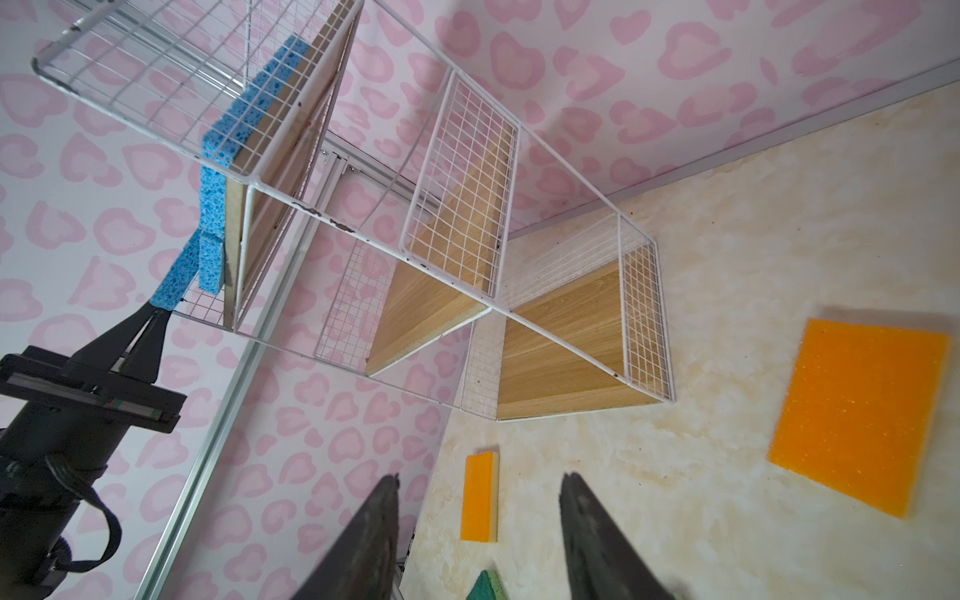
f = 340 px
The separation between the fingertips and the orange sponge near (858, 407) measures 301 millimetres.
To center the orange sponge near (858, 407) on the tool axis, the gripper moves 268 millimetres to the right and 79 millimetres down.
